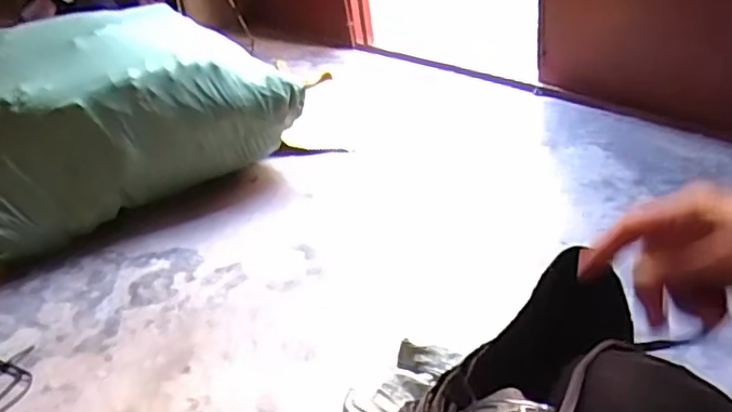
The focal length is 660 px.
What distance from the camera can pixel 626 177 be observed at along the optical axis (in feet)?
4.93

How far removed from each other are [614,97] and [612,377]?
1.47m

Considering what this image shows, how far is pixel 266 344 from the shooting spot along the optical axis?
118.2 centimetres

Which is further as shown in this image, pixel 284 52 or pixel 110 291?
pixel 284 52

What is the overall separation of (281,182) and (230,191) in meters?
0.12

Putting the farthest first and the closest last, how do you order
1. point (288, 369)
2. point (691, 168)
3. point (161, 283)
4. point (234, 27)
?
point (234, 27) → point (691, 168) → point (161, 283) → point (288, 369)

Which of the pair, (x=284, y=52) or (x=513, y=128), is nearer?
(x=513, y=128)

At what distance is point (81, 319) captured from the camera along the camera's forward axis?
4.312ft

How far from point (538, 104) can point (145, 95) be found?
106.4cm

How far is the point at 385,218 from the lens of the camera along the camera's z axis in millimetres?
1477

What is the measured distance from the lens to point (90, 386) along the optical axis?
3.734 feet

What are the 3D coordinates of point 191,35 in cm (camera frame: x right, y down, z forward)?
(-41.3, -41.0, 163.3)

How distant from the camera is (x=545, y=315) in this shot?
100.8 centimetres

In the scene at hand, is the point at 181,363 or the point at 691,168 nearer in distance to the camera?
the point at 181,363

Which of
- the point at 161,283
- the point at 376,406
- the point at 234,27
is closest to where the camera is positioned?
the point at 376,406

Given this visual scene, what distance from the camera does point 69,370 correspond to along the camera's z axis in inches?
46.51

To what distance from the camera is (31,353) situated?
4.040 feet

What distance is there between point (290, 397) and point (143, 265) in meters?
0.53

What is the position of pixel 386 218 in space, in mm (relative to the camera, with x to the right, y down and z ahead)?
(48, 29, 1477)

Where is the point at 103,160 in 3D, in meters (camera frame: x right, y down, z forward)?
(-0.537, -0.094, 1.420)

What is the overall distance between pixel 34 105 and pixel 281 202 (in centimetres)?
53.8

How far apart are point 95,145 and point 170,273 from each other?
11.77 inches

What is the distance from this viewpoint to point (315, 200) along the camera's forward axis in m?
1.58
